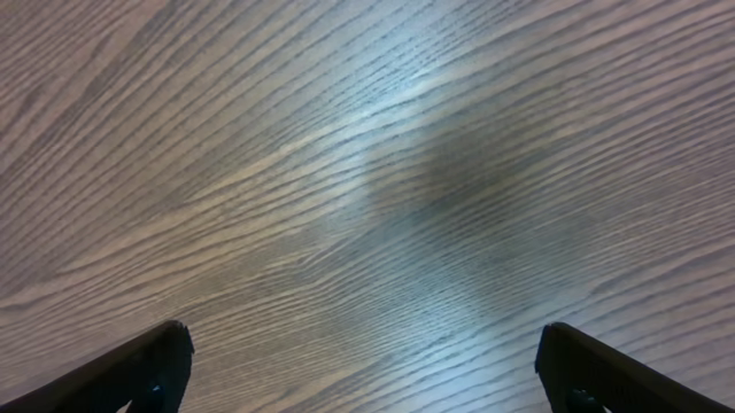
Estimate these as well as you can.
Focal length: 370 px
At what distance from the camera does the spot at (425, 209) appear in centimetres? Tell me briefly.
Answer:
The depth is 23.8 cm.
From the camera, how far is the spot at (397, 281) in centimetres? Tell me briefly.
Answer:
25.3 cm, roughly.
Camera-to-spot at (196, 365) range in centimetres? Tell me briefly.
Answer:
Around 29.9 cm.
